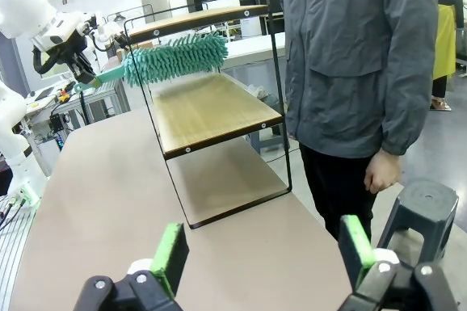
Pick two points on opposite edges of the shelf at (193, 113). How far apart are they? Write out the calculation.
True size ≈ 19.8 cm
Endpoints: (158, 125), (252, 95)
Size in pixels = sqrt((252 - 158)^2 + (125 - 95)^2) = 99 px
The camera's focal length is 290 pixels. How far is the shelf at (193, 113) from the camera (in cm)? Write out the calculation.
Depth = focal length * true size / size in pixels = 290 * 19.8 / 99 = 58.0 cm
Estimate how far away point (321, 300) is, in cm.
34.1
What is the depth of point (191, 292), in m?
0.382
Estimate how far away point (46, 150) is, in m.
2.161
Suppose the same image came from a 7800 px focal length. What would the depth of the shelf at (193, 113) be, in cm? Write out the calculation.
Depth = focal length * true size / size in pixels = 7800 * 19.8 / 99 = 1560.0 cm
